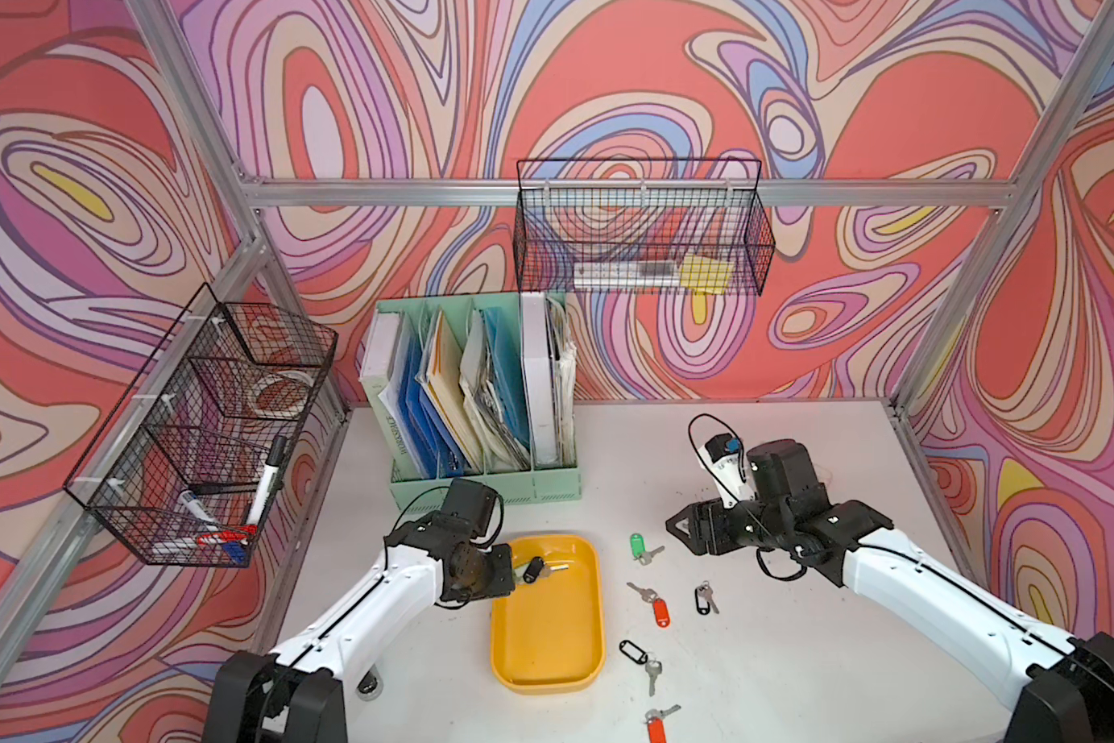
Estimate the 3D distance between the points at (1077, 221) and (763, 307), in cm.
46.0
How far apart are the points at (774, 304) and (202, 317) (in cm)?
92.5
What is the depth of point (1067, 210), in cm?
83.3
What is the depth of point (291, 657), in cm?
45.4
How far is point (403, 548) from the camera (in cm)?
60.2
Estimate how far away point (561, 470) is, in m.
1.076
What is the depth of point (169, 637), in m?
0.783
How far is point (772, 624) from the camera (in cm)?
93.2
